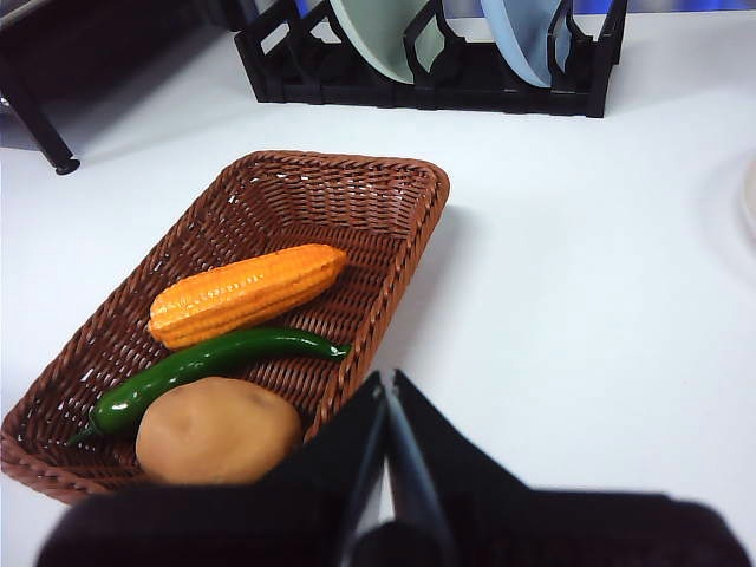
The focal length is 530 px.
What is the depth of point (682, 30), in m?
0.613
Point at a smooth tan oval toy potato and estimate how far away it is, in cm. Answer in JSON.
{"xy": [216, 430], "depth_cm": 27.1}
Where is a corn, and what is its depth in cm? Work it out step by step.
Location: (208, 304)
Edge pixels: (147, 323), (345, 261)
Apparent size = √((345 − 147)² + (323 − 261)²) = 207 px
Actual size ≈ 13.6 cm
Depth = focal length × actual size / apparent size = 530 × 13.6 / 207 = 34.8 cm
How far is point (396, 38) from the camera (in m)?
0.597
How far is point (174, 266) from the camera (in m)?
0.389
